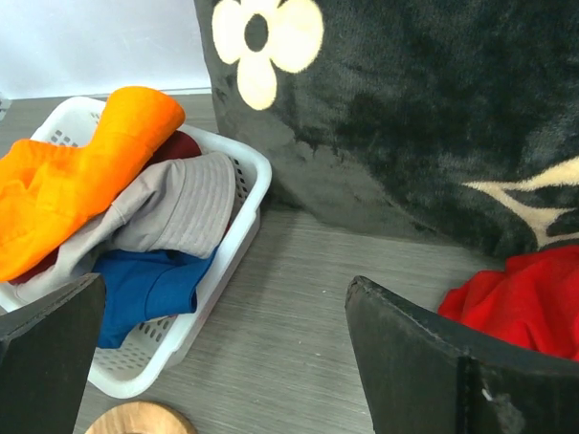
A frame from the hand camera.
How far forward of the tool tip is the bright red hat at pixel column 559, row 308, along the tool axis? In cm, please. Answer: Ignoring sideways offset, the bright red hat at pixel column 559, row 308 is ahead of the fingertips along the gripper's axis by 3.9cm.
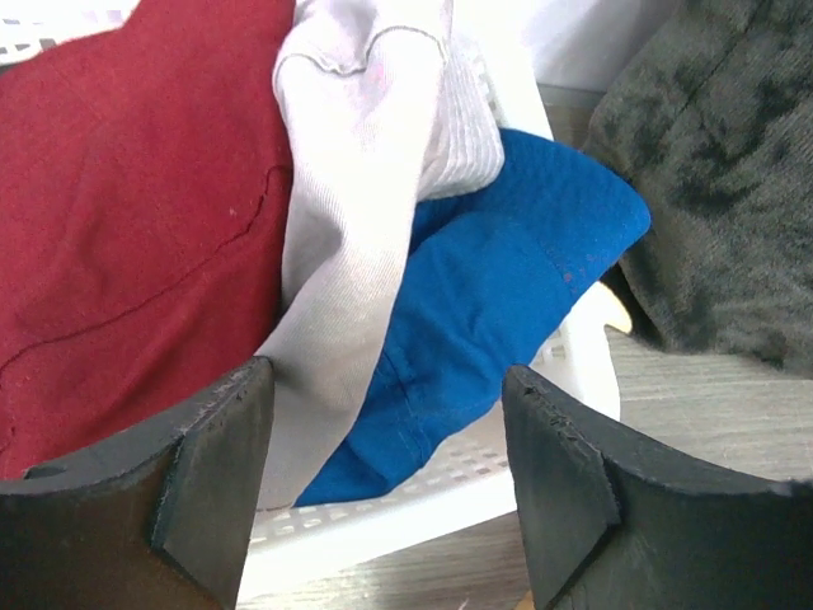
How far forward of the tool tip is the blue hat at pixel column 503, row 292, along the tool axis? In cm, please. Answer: Ignoring sideways offset, the blue hat at pixel column 503, row 292 is ahead of the fingertips along the gripper's axis by 5.5cm.
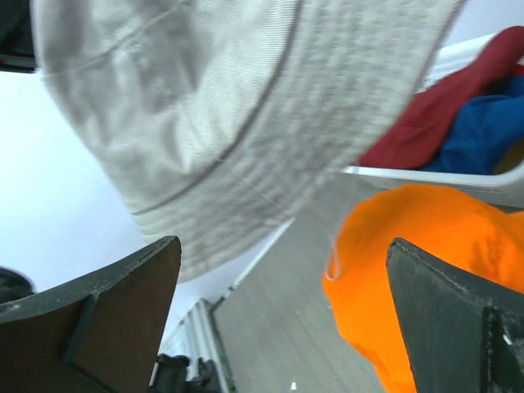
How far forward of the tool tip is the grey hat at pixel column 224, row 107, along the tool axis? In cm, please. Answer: Ignoring sideways offset, the grey hat at pixel column 224, row 107 is ahead of the fingertips along the gripper's axis by 6.1cm.
